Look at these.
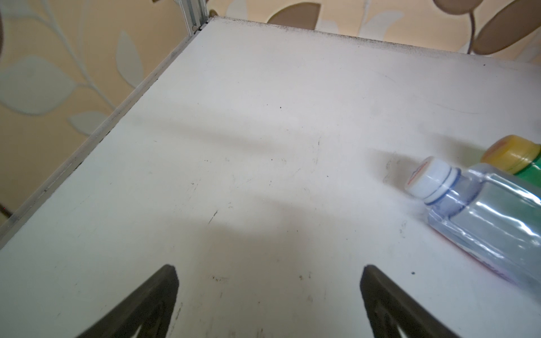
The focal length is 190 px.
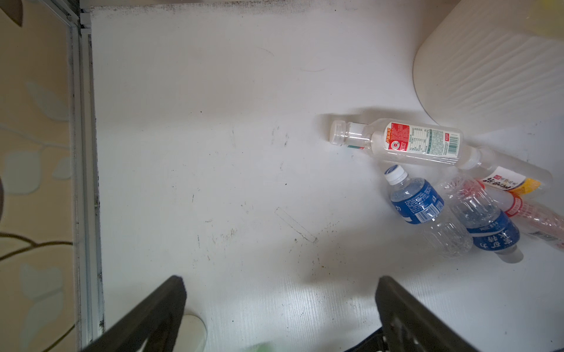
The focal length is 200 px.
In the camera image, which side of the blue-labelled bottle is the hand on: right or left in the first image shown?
left
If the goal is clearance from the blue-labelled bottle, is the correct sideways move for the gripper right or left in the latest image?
left
